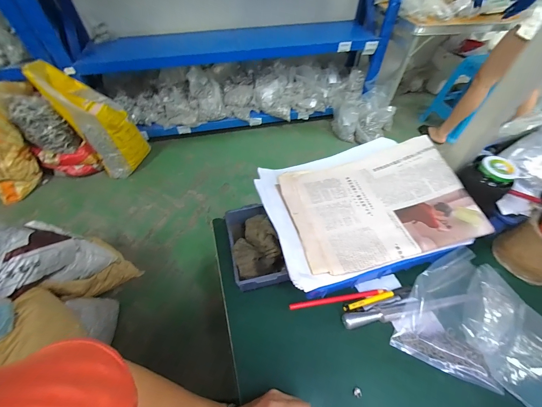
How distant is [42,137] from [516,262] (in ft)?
7.773

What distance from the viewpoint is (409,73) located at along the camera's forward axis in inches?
86.01

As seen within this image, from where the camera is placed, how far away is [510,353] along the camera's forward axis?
357mm

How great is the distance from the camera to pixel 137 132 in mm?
1603

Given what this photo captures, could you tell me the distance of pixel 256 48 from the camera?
1.898 m

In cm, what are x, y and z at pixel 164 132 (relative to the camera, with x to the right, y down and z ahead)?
(-77.9, -51.9, 178.9)

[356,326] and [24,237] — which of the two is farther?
[24,237]

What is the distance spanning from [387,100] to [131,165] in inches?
72.89

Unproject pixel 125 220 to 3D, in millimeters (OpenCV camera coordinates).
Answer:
(-936, 112, 1580)

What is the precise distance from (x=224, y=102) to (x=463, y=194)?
1.690 meters

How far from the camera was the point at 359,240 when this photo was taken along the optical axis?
37.7cm

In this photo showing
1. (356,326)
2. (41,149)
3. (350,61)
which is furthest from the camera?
(350,61)

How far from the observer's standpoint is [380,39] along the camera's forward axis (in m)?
1.531

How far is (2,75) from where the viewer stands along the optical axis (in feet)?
4.193

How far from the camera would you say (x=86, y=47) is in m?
1.393

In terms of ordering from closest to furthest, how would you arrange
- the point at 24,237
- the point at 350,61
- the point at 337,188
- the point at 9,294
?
the point at 337,188, the point at 9,294, the point at 24,237, the point at 350,61

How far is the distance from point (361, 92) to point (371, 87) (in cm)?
7.1

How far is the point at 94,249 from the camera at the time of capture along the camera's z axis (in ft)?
3.722

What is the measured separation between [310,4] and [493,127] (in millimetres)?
1913

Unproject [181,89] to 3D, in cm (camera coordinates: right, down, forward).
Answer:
(-59.5, -75.8, 163.2)

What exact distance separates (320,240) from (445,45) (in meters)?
2.515

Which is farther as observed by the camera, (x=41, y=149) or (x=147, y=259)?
(x=41, y=149)

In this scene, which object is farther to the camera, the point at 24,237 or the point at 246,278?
the point at 24,237
